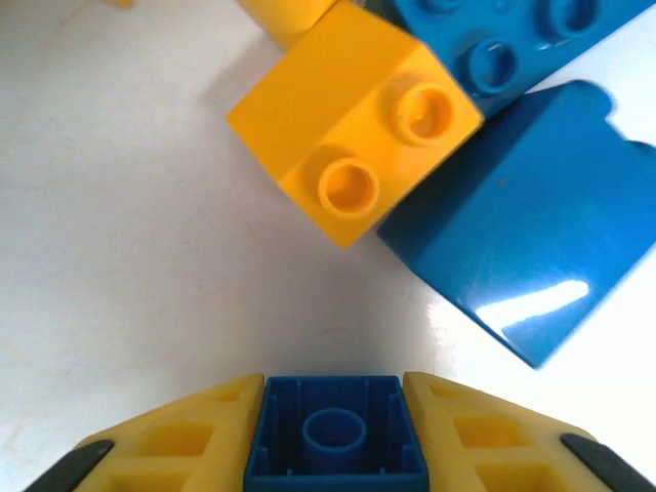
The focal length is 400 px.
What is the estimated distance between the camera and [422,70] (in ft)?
0.203

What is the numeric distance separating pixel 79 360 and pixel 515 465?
0.321ft

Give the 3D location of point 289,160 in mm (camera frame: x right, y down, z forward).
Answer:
(-6, -14, 65)

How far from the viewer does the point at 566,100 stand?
2.47 inches

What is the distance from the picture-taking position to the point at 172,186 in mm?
91

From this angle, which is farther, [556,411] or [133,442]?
[556,411]

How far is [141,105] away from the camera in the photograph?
0.087 meters

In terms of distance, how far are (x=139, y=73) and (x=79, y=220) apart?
0.036m

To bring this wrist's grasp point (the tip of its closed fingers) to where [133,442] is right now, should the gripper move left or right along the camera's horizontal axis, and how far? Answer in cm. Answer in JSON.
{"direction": "left", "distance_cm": 3.4}

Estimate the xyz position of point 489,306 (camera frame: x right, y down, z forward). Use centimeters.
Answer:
(2.7, 1.0, 6.8)

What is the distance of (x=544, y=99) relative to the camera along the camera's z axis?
0.066 m

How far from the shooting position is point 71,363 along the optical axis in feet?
0.324

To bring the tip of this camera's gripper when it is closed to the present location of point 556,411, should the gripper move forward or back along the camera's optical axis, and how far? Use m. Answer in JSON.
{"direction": "forward", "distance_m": 0.019}

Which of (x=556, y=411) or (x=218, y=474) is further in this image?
(x=556, y=411)

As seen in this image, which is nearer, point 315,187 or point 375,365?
point 315,187

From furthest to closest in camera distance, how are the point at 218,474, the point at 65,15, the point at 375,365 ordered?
the point at 375,365
the point at 65,15
the point at 218,474

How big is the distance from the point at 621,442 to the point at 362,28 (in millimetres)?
132

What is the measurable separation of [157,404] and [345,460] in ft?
0.182

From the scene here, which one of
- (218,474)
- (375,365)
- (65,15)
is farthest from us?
(375,365)

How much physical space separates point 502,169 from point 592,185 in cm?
1.6

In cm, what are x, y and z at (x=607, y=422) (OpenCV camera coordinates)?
(8.0, 5.1, 11.4)

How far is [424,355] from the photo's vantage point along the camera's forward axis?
0.105 metres

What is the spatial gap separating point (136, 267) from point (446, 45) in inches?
3.19

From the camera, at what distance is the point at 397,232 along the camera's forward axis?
0.084m

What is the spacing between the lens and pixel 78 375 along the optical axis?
10.0 centimetres

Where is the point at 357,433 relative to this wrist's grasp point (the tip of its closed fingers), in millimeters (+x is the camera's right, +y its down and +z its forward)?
(4, 3, -13)

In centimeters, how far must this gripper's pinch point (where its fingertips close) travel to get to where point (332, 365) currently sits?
1.1
